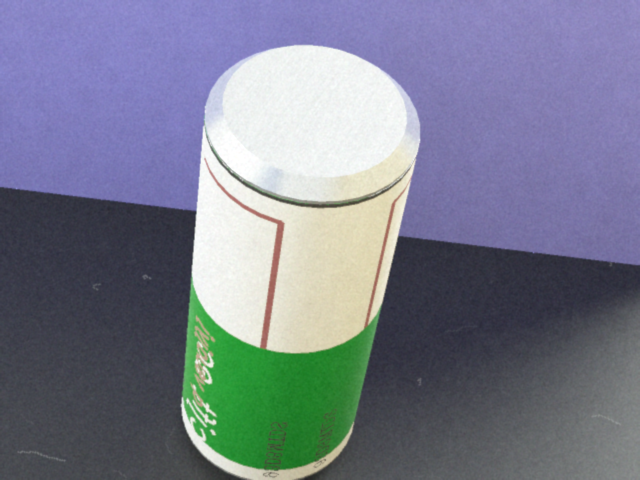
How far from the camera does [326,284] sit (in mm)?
383

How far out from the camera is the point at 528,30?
1.488ft

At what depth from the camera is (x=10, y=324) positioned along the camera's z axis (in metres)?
0.48

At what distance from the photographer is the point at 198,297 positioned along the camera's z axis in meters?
0.41

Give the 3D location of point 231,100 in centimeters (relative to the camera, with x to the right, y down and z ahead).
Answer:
(-2.1, -3.4, 37.0)

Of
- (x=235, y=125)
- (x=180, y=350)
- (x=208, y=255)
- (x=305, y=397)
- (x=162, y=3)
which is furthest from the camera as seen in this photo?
(x=180, y=350)

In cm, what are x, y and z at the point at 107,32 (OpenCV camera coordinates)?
(-6.4, -6.3, 46.5)

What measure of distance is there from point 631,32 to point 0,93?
0.20 metres

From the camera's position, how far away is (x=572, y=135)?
1.592 ft

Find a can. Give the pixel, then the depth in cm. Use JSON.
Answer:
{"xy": [292, 255], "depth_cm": 37.3}

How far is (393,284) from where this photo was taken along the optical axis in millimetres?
513

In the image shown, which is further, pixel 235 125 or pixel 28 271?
pixel 28 271

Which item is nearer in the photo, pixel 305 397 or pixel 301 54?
pixel 301 54

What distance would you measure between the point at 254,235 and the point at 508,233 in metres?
0.17

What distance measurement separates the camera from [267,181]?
35.8cm

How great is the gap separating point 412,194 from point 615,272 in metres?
0.08

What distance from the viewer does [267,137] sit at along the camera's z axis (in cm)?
36.4

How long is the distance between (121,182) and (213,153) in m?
0.15
